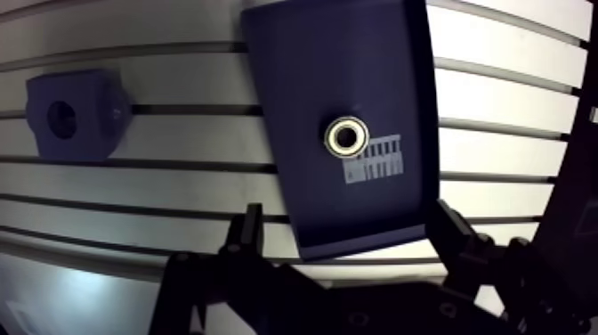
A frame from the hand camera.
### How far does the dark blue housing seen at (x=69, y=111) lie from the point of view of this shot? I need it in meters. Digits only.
0.260

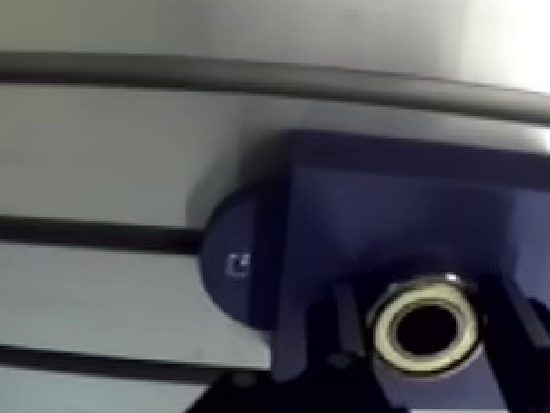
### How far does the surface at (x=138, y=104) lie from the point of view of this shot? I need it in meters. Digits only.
0.179

